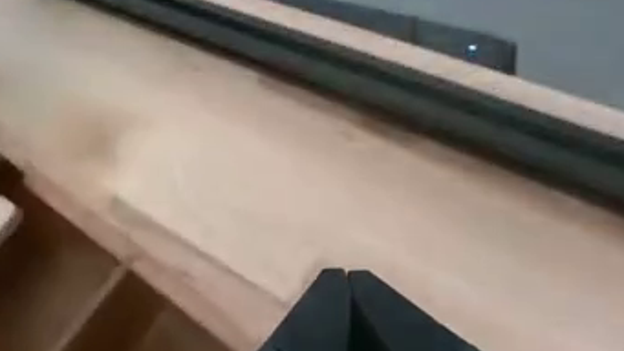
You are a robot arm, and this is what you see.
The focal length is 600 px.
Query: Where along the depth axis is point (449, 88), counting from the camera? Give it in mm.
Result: 259 millimetres
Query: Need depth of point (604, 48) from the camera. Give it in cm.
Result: 129.9 centimetres
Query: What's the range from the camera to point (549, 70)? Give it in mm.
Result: 1300 millimetres
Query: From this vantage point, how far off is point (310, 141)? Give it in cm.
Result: 28.6 centimetres
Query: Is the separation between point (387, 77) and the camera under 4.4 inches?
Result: no
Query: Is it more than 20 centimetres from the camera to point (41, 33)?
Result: yes
